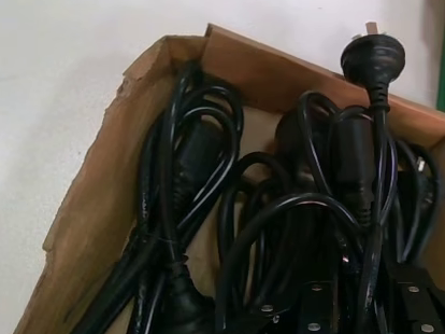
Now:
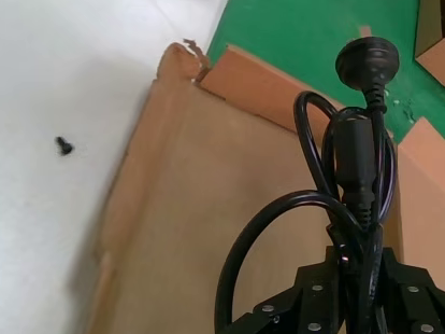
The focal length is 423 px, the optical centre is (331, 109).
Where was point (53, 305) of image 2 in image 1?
[417, 46]
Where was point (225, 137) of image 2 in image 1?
out of view
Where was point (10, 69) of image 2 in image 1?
out of view
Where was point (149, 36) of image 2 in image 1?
out of view
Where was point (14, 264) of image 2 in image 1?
[394, 21]
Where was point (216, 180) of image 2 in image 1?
out of view
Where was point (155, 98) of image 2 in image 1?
out of view
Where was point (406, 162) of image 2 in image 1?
out of view
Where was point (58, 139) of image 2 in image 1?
out of view
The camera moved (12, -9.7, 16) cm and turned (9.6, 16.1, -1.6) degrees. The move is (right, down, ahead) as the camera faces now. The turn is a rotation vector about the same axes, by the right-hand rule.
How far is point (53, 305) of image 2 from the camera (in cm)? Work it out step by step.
Match in image 1: (417, 46)
Lens distortion: too large to triangulate
Depth ≈ 22.4 cm
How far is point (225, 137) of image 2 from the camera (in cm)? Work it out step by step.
Match in image 1: out of view, so can't triangulate
Depth ≈ 33.7 cm
